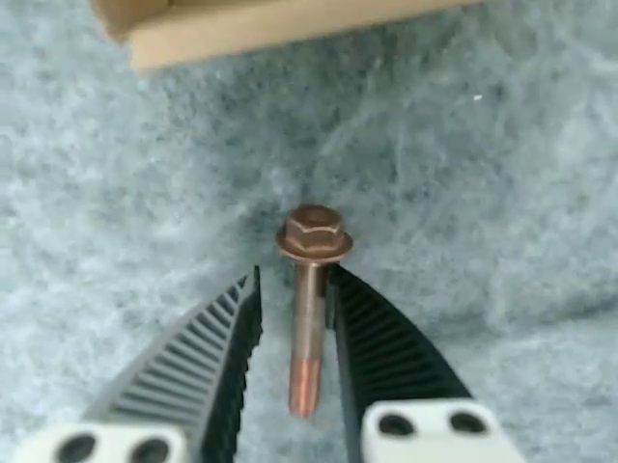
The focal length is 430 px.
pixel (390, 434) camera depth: 7.6 centimeters
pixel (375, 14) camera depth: 7.4 centimeters
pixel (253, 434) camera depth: 15.7 centimeters
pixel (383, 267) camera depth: 12.9 centimeters
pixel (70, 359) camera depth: 14.5 centimeters
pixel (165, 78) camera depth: 11.0 centimeters
